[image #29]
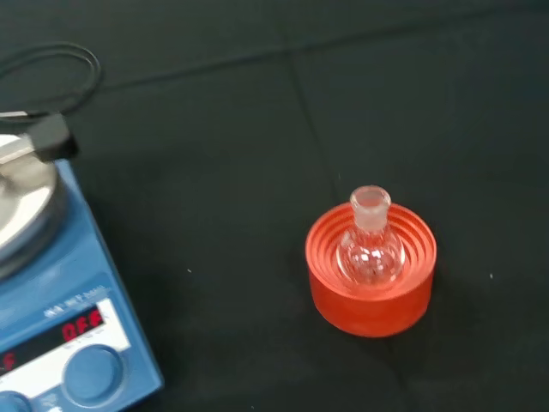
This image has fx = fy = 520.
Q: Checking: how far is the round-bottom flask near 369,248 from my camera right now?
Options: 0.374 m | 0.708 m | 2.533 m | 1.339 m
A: 0.374 m
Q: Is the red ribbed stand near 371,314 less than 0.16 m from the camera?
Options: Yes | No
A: No
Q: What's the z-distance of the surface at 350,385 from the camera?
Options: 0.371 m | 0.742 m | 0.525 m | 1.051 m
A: 0.371 m
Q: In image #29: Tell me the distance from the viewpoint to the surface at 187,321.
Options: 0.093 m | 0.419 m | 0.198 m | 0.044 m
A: 0.419 m
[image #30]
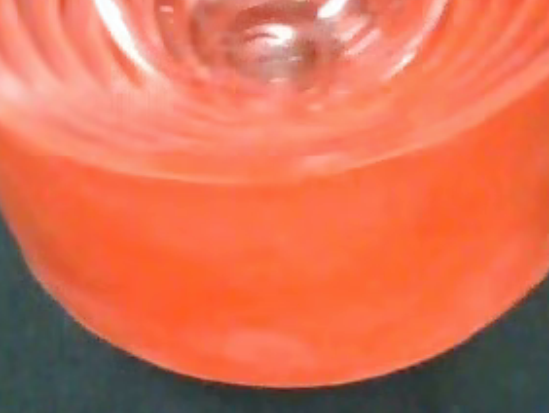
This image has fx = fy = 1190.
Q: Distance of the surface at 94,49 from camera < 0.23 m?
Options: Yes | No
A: Yes
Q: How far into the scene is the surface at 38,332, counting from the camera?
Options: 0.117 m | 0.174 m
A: 0.174 m
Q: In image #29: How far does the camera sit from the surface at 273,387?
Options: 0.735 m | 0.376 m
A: 0.376 m
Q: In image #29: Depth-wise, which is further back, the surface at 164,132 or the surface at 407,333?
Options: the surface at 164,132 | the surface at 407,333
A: the surface at 164,132
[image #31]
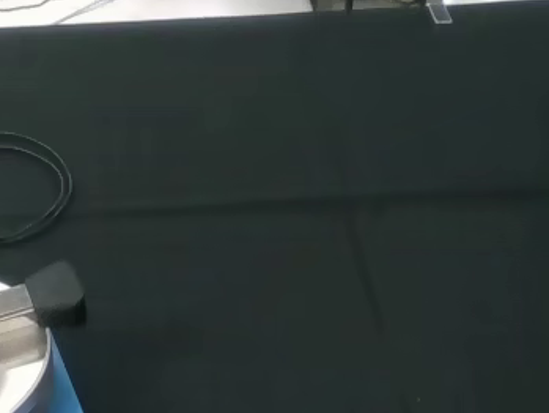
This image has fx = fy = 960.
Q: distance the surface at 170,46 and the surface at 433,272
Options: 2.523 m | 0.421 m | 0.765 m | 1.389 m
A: 0.421 m
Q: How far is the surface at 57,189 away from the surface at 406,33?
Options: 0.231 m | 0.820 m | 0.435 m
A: 0.435 m
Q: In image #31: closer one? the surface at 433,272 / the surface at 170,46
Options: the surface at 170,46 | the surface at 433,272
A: the surface at 433,272
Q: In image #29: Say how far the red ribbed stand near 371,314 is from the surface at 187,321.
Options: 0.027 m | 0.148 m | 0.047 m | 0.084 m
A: 0.148 m
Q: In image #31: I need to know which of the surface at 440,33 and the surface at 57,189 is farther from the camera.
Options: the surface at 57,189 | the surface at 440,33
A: the surface at 440,33
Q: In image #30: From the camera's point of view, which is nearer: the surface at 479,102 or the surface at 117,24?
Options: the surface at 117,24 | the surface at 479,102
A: the surface at 479,102
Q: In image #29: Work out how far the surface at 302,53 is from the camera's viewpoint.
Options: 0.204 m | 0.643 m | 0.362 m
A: 0.643 m
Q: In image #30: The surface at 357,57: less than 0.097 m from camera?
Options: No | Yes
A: No
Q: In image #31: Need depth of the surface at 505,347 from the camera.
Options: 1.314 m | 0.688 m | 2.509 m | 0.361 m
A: 0.688 m
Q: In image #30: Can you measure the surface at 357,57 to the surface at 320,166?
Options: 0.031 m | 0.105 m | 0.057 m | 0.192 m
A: 0.031 m
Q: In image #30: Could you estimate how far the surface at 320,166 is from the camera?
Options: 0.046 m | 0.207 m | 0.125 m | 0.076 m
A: 0.125 m
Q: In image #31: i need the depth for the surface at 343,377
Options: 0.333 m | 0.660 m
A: 0.660 m
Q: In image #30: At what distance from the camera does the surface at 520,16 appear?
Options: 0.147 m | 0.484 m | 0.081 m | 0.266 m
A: 0.147 m
